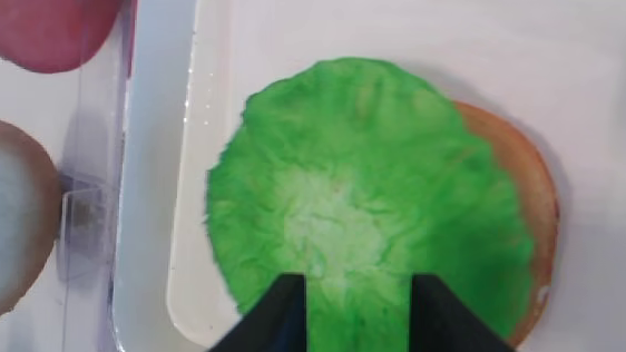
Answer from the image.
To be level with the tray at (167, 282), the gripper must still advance 12 centimeters.
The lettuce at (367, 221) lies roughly 7 centimeters from the fingertips.
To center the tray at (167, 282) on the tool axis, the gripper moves 9 centimeters left and 6 centimeters down.
